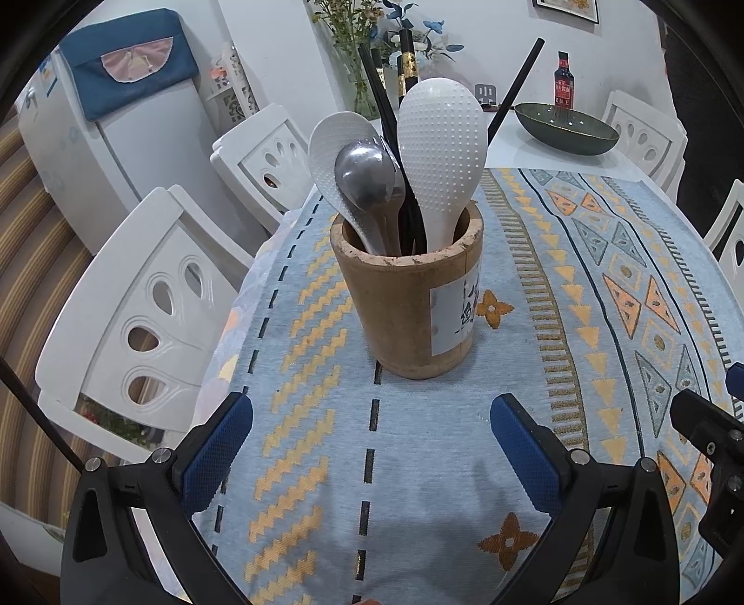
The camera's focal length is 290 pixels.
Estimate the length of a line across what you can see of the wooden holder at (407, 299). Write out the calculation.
Physical size ≈ 7.6 cm
Edges: (353, 300), (477, 287)
Size in the image = sqrt((477 - 353)^2 + (300 - 287)^2) = 125 px
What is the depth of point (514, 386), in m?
0.200
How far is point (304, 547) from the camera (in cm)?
15.4
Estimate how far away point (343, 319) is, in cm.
27.7
